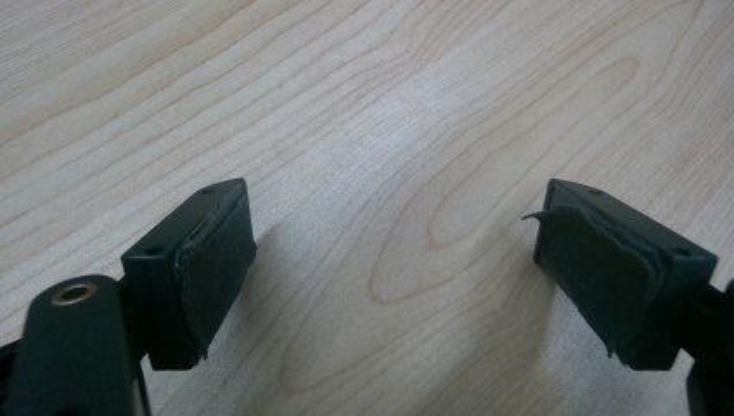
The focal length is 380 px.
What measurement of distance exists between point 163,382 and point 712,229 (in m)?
0.151

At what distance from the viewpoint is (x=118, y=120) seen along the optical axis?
0.122 m

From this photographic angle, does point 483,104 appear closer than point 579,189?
No

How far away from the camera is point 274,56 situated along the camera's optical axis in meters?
0.134

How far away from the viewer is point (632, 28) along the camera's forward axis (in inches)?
5.51

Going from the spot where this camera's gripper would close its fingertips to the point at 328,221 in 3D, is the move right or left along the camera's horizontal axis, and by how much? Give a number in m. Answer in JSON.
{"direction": "left", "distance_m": 0.021}

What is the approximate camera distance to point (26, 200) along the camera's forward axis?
109 millimetres

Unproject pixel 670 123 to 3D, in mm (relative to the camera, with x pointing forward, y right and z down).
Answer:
(121, 99, -27)

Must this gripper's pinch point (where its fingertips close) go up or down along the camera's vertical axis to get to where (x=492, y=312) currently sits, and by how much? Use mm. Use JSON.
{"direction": "down", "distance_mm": 25}

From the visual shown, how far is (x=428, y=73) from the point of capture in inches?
5.14

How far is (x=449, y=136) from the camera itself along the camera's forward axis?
4.67 inches

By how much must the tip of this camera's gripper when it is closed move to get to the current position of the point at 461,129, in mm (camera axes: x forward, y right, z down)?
(8, 20, -27)

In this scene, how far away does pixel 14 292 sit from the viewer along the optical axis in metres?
0.098

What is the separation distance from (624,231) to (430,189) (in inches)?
2.06

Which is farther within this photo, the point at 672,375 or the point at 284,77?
the point at 284,77

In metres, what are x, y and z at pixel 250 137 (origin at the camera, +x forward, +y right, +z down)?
(0.119, -0.037, -0.022)

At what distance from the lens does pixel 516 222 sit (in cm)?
10.6

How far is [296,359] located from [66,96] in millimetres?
117

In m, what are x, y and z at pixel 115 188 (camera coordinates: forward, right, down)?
(0.111, -0.075, -0.006)

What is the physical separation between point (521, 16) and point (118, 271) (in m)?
0.161

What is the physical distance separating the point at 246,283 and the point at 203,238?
0.114ft

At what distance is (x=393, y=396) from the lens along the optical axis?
88 mm

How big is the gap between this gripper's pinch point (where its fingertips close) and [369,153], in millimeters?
21

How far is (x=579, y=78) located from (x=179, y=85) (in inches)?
5.41
